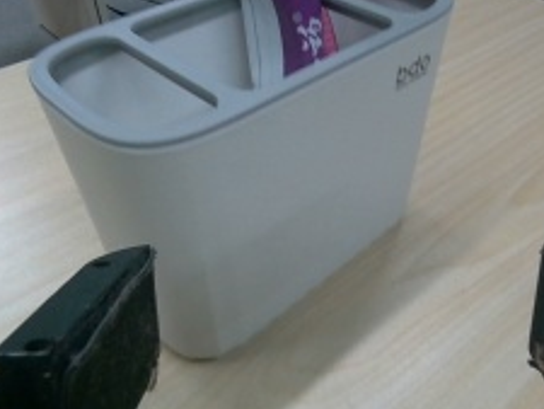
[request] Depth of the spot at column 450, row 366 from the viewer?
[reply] 207 mm
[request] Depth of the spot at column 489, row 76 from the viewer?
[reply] 384 mm
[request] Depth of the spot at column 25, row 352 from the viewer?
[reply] 64 mm
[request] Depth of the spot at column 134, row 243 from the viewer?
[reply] 167 mm
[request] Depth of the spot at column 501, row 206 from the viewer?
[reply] 279 mm
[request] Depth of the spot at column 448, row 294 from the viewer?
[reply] 235 mm
